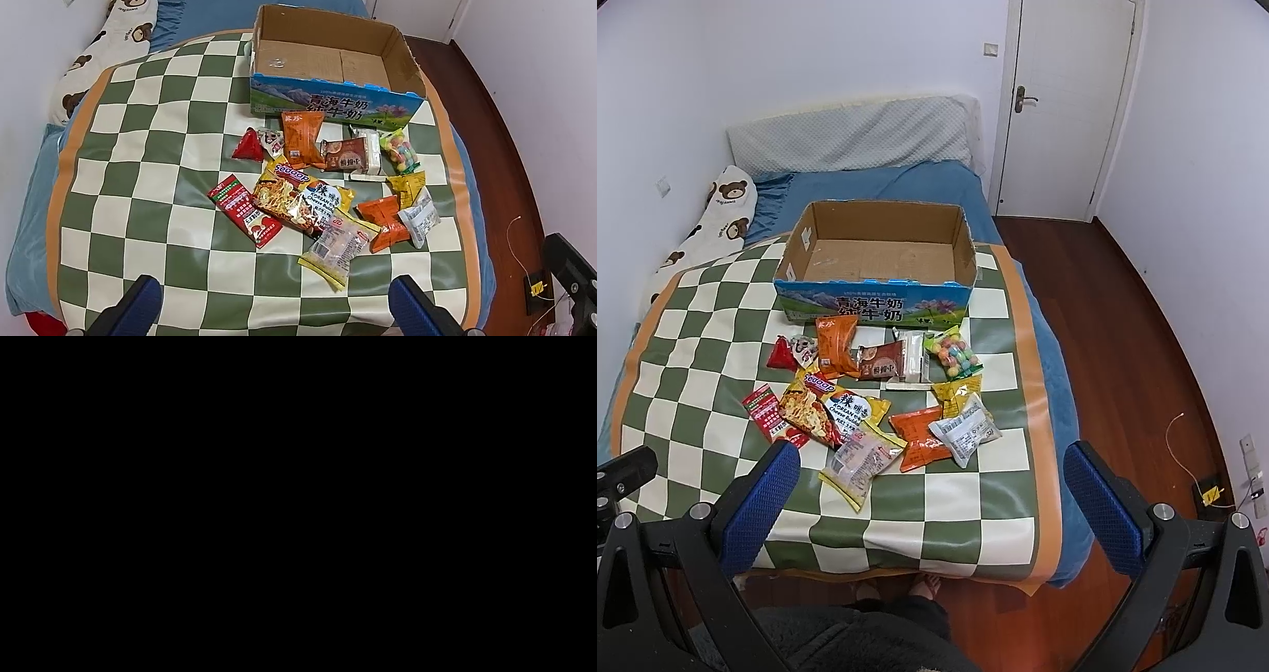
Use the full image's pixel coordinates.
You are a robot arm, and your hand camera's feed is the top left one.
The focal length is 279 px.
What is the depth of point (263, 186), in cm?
47.7
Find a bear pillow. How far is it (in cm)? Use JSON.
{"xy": [113, 42], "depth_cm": 101.4}
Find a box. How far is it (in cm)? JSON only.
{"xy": [335, 69], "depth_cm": 57.6}
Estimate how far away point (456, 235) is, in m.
0.446
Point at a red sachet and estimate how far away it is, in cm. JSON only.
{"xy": [245, 216], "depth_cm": 46.2}
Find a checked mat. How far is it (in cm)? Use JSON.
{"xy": [163, 178], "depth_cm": 46.9}
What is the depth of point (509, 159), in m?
1.389
